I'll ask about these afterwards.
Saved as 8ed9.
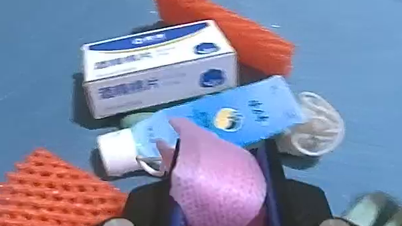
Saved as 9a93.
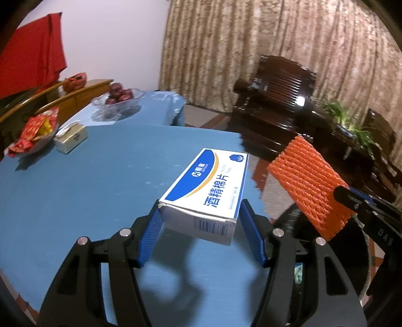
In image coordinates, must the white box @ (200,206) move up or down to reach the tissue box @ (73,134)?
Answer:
up
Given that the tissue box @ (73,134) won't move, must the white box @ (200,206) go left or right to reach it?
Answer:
left
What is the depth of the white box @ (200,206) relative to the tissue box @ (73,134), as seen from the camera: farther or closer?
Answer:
closer
